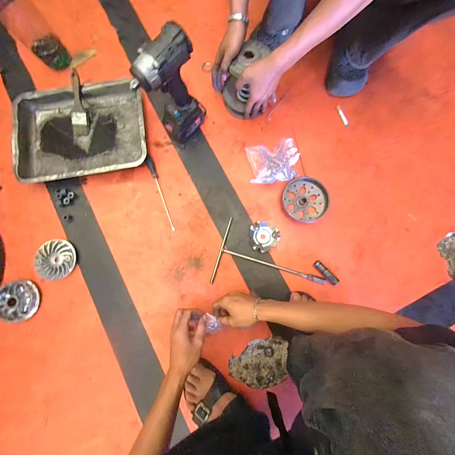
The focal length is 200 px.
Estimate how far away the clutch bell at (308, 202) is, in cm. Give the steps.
Edges: (281, 200), (329, 200)
Physical span parallel to the image plane ~ 13.8 cm
Span in the image = 329 - 281 = 48 px
Depth = focal length * physical span / span in the image = 200 * 13.8 / 48 = 57.5 cm
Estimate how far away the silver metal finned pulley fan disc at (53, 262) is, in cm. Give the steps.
Edges: (34, 260), (77, 260)
Physical span parallel to the image plane ~ 12.2 cm
Span in the image = 77 - 34 = 43 px
Depth = focal length * physical span / span in the image = 200 * 12.2 / 43 = 56.7 cm
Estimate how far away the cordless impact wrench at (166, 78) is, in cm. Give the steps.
Edges: (140, 47), (201, 125)
Physical span parallel to the image plane ~ 25.4 cm
Span in the image = sqrt((201 - 140)**2 + (125 - 47)**2) = 99 px
Depth = focal length * physical span / span in the image = 200 * 25.4 / 99 = 51.3 cm
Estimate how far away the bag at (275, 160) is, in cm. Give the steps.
Edges: (248, 161), (300, 153)
Physical span parallel to the image plane ~ 15.1 cm
Span in the image = sqrt((300 - 248)**2 + (161 - 153)**2) = 53 px
Depth = focal length * physical span / span in the image = 200 * 15.1 / 53 = 57.0 cm
